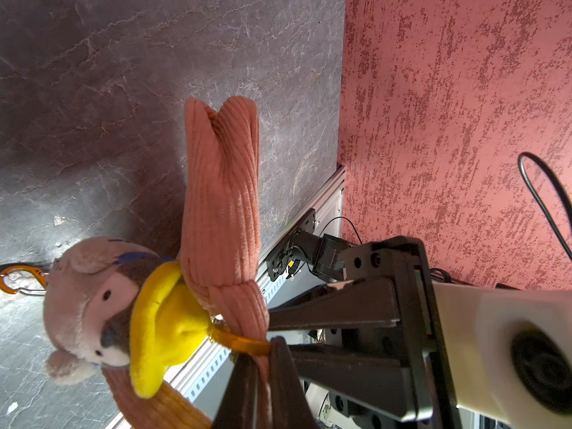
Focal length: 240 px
Tell me the distance from the viewpoint to point (223, 383). (Unit: cm) Digits only.
47.3
How much distance separates the camera from point (260, 57), in cm? Digits only.
33.9
How far into the scene is point (372, 179), counting from the camera, in cm? Digits only.
74.0
Between point (206, 376) and point (223, 383), what's the distance, in cm? Digits only.
7.6
Is it point (206, 376) or point (441, 222) that's closer to the camera?
point (206, 376)
Point (40, 177) is how far from the camera, in cm? Digits only.
16.8
